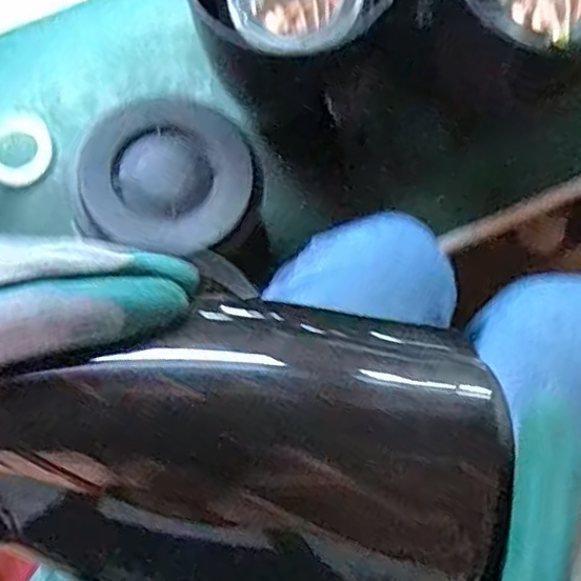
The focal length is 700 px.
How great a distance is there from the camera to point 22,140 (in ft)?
1.897

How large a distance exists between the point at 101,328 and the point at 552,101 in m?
0.456

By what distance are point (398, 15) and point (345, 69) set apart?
5.3 centimetres

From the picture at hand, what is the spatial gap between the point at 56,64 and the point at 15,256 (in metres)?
0.412

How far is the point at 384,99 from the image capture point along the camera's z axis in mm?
541

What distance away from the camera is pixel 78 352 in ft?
0.771

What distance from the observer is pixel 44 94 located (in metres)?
0.586

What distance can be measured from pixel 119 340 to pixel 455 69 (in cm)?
40.0

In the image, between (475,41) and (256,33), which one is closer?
(256,33)

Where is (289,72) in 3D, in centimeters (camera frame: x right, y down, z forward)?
(0.0, -16.0, 51.5)

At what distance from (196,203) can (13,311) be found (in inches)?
9.11

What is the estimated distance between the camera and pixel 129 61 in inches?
23.59

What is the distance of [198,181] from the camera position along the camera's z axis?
1.477ft

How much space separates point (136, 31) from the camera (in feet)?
1.981

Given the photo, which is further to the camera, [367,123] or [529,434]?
[367,123]

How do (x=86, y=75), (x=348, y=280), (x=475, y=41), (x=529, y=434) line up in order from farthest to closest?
1. (x=86, y=75)
2. (x=475, y=41)
3. (x=348, y=280)
4. (x=529, y=434)

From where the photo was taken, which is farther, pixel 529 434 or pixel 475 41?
pixel 475 41

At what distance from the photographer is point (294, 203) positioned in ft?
1.824

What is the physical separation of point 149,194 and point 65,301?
225 mm

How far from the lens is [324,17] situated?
0.446 meters

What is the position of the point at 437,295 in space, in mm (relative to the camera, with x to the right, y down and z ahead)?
(90, 3, 431)

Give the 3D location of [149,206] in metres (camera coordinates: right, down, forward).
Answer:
(-0.088, -0.053, 0.439)

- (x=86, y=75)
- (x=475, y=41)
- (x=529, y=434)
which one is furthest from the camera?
(x=86, y=75)
